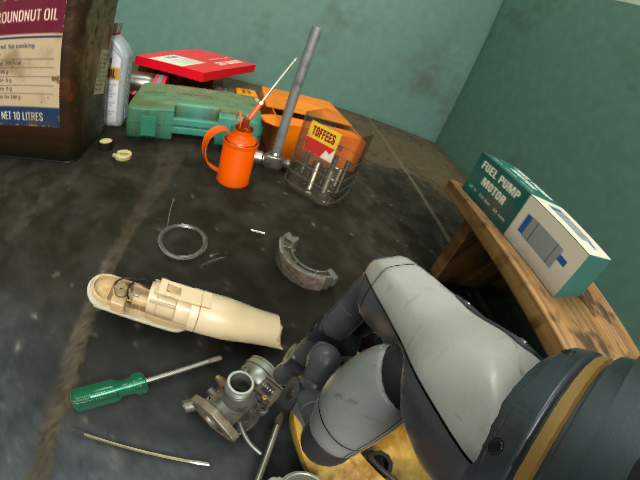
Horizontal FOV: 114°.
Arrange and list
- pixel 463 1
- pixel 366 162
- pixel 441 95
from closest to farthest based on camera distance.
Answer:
pixel 366 162 → pixel 463 1 → pixel 441 95

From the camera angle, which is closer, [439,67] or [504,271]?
[504,271]

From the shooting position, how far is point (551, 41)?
0.747 meters

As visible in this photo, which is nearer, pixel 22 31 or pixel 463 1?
pixel 22 31

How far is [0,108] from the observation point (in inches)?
12.97

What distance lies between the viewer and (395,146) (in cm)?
110.4

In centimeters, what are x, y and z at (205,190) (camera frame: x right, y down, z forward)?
(-19.4, -8.4, 51.8)

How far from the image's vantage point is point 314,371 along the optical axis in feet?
0.458

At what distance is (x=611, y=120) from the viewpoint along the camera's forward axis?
1.829ft

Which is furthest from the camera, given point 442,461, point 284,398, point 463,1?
point 463,1

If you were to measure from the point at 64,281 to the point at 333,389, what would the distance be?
0.358 m

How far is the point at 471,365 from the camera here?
6.9cm

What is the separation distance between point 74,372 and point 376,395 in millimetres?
299

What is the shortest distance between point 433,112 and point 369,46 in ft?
1.395

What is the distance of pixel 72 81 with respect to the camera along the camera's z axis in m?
0.364

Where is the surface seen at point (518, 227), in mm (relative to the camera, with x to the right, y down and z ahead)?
(260, -16, 367)

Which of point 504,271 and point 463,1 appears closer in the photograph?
point 504,271

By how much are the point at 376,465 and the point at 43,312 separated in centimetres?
36.7

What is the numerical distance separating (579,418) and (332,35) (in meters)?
1.343

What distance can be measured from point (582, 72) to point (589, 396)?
3.553ft

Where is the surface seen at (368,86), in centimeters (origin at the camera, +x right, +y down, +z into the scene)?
(20.4, -64.5, 123.8)

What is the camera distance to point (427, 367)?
0.253 ft

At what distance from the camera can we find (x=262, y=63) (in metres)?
1.139
